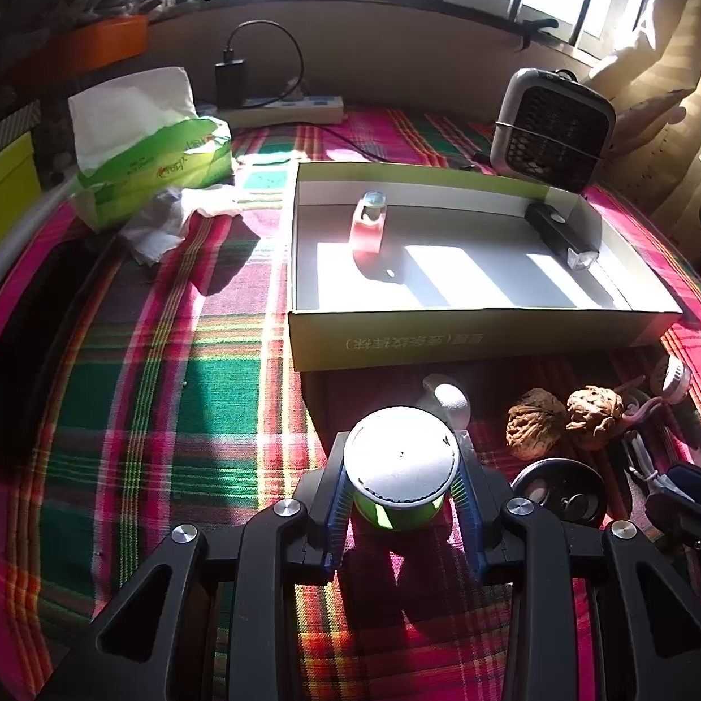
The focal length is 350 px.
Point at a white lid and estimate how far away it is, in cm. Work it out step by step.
Position in the image: (400, 465)
Opposite edges: (351, 432), (451, 482)
Size in pixels = sqrt((451 - 351)^2 + (482 - 432)^2) = 112 px
Physical size: about 3.4 cm
Depth = focal length * physical size / size in pixels = 350 * 3.4 / 112 = 10.6 cm
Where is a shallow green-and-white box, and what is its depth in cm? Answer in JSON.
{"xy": [458, 338], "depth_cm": 14.8}
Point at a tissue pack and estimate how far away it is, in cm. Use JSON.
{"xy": [159, 160], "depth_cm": 19.4}
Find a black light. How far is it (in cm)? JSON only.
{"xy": [557, 236], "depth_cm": 23.5}
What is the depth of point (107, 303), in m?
0.15
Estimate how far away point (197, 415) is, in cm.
12.7
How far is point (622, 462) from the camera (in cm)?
14.6
